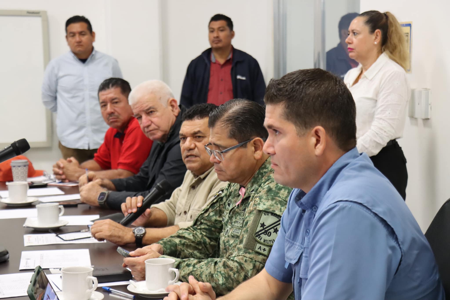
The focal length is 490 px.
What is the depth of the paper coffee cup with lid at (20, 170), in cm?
305.7
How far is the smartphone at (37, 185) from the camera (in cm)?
306.4
